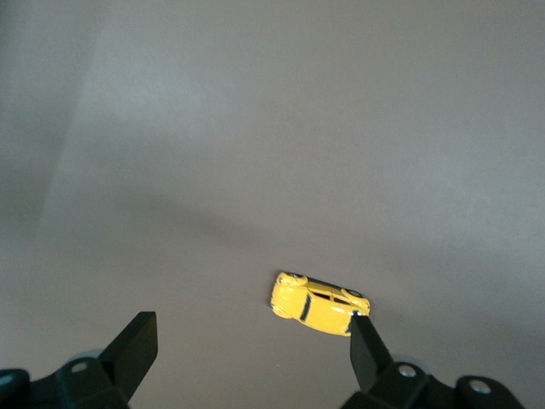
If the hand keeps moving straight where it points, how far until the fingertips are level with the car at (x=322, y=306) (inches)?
About 6.5 inches.

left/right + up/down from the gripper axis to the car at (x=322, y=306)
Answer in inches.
Right 2.3 inches / down 2.0 inches.

